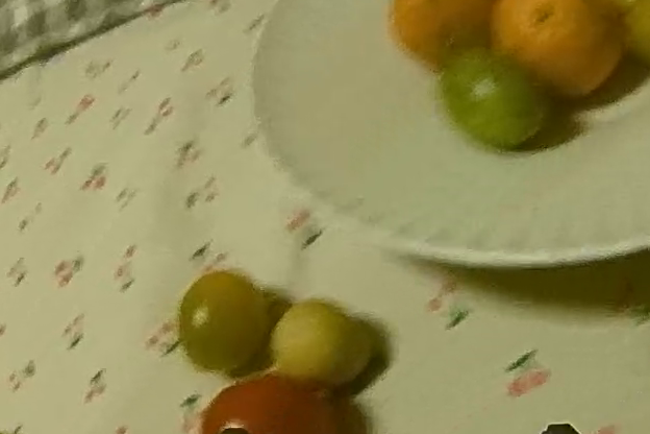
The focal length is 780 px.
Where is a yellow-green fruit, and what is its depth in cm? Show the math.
Position in the image: (320, 343)
Edge pixels: (273, 330), (370, 355)
Apparent span = √((370 - 273)² + (355 - 330)²) = 100 px
Physical span ≈ 2.8 cm
Distance = focal length × physical span / apparent span = 780 × 2.8 / 100 = 21.8 cm
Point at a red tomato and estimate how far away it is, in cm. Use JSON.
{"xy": [291, 423], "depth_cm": 19.5}
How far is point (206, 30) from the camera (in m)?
0.355
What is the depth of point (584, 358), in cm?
19.7
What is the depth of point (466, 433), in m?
0.201
